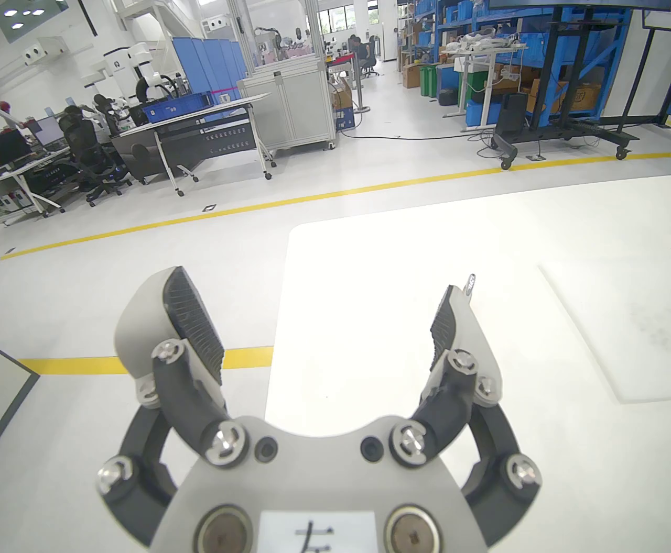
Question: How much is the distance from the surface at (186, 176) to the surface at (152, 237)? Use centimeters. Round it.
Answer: 136 centimeters

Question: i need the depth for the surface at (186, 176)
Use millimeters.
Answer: 3067 millimeters

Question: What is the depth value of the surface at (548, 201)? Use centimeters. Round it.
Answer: 44 centimeters

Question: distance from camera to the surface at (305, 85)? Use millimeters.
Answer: 2444 millimeters

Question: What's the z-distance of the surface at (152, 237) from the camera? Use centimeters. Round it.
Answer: 210 centimeters

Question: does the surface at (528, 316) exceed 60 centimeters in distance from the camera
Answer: No

